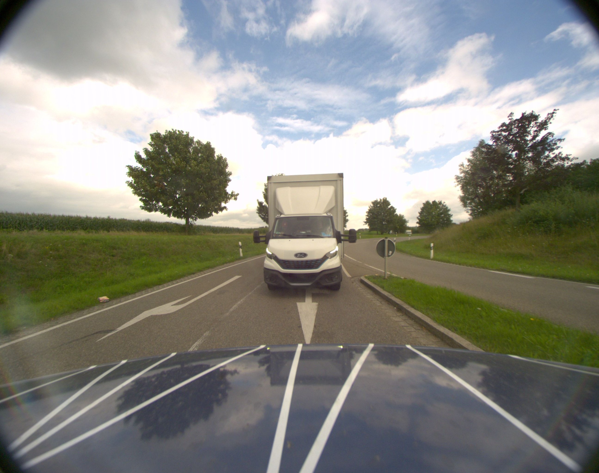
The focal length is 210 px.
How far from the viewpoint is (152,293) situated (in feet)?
20.5

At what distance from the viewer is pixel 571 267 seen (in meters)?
10.2

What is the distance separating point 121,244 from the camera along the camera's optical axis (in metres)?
9.77

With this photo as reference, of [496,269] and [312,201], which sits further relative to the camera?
[496,269]

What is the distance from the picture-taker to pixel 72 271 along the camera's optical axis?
7037 millimetres

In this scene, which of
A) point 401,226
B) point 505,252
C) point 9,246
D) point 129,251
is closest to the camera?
point 9,246

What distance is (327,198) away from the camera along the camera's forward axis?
7096 millimetres

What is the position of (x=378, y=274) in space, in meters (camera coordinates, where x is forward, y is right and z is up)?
(8.65, 3.20, -1.45)

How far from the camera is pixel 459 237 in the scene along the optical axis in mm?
19003

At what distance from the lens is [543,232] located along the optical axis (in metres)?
12.9

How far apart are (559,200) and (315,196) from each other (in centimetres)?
1948

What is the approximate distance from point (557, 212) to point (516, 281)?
10446mm

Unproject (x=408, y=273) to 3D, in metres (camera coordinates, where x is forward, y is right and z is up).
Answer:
(9.09, 4.65, -1.48)

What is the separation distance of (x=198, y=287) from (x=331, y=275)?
173 inches

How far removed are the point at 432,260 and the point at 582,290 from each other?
7.25 meters

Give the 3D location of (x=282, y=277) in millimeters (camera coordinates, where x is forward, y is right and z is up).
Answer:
(4807, -428, -884)

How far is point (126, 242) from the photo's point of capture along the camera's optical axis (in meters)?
10.0

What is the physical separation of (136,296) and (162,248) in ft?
20.2

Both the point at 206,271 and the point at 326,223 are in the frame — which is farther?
the point at 206,271

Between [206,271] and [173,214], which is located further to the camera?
[173,214]

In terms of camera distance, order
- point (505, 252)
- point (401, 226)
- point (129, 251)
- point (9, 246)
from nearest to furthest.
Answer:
point (9, 246)
point (129, 251)
point (505, 252)
point (401, 226)

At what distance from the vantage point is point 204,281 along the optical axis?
769 cm

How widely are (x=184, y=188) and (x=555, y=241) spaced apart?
27.4 m
